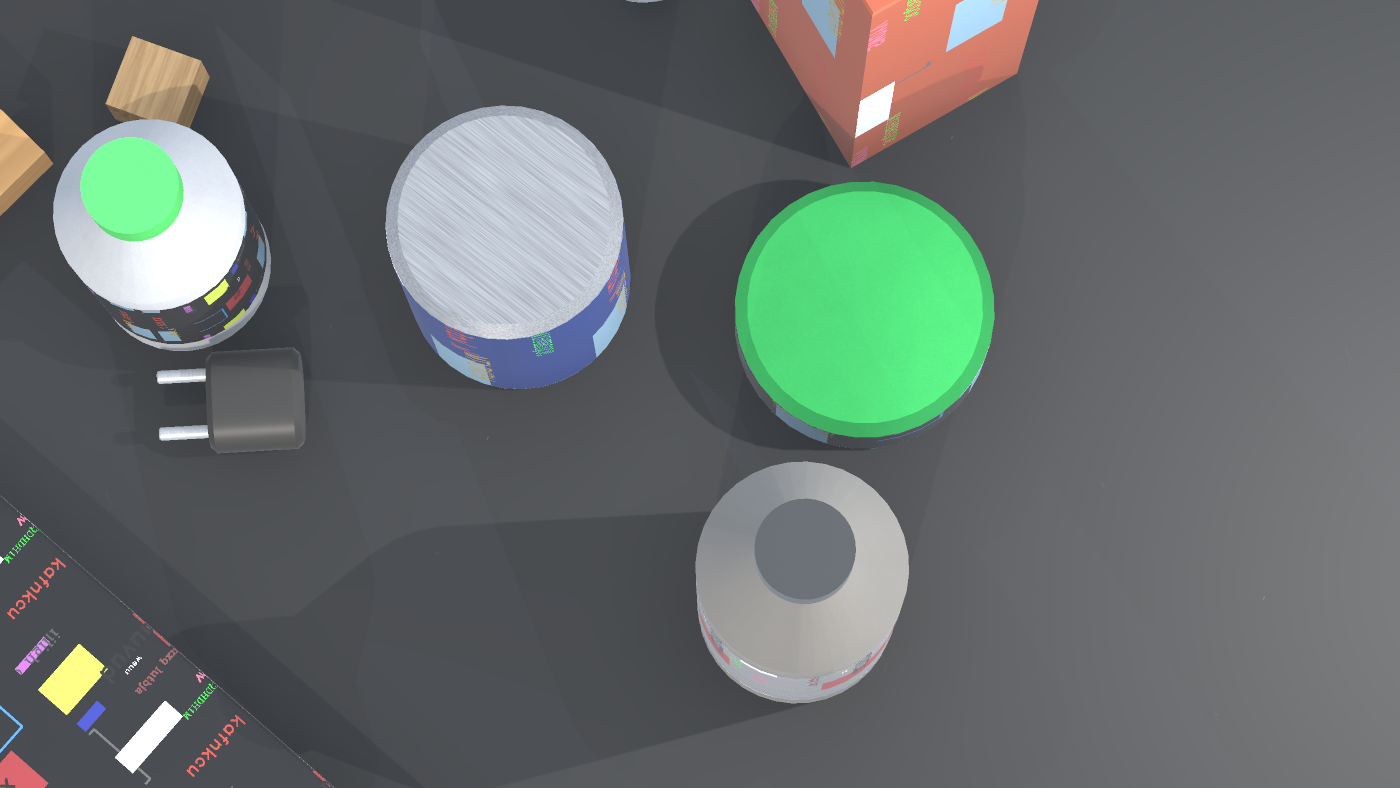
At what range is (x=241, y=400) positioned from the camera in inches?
56.77

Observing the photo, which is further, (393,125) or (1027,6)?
(393,125)

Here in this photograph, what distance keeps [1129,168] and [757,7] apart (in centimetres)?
13.6

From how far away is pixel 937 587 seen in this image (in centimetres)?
145.4

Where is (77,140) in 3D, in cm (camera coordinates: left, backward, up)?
(21.0, -147.9, 8.5)

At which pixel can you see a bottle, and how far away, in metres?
(800, 581), 1.294 metres

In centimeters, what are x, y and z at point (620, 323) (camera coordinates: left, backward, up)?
(2.6, -146.3, 2.3)

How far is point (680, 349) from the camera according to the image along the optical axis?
1.467 m

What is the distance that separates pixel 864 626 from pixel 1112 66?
251 mm

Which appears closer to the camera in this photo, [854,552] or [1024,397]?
[854,552]

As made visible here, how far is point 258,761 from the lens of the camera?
1.425 meters

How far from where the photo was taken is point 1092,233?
4.829 feet

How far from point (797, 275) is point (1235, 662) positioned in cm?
19.3

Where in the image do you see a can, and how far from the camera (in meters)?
(510, 246), 1.360 meters

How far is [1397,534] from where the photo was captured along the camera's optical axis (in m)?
1.456

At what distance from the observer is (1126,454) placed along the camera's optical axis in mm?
1460

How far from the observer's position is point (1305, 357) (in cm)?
146.5

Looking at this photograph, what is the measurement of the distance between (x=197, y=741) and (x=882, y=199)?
0.285m
